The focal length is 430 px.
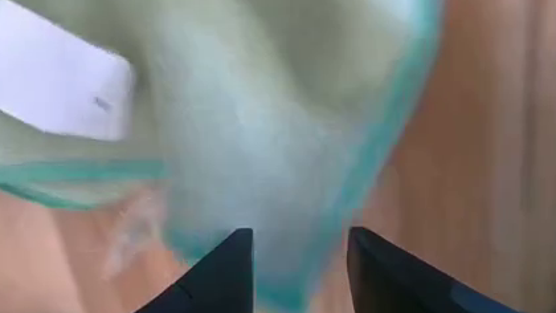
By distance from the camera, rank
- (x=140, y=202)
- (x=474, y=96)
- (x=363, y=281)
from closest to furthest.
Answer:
(x=363, y=281)
(x=474, y=96)
(x=140, y=202)

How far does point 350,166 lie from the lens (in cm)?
14.8

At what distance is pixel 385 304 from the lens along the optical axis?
3.11 inches

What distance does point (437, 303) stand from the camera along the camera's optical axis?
0.066 m

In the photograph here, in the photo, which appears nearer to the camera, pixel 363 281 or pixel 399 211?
pixel 363 281

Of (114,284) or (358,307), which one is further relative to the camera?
(114,284)

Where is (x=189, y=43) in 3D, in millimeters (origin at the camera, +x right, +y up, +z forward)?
(-29, 37, 140)

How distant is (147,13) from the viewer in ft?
0.455

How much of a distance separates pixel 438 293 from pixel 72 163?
137mm

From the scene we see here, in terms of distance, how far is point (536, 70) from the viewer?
0.135m

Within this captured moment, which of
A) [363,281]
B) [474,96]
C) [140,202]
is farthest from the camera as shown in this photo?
[140,202]

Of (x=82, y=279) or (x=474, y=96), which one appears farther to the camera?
(x=82, y=279)

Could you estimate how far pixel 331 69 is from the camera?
140 millimetres

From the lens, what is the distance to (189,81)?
0.467 feet

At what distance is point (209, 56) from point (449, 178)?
90 mm

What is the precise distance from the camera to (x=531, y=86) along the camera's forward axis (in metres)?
0.137

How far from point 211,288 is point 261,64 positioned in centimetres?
8.8

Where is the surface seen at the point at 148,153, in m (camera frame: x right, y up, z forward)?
(-0.047, 0.001, 0.153)

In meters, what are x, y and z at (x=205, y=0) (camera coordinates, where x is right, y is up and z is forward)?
(-0.023, 0.050, 0.137)

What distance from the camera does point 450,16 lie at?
133mm

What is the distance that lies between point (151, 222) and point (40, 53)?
7.0 centimetres

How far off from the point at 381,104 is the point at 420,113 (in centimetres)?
1.3

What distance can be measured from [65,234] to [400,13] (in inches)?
5.79
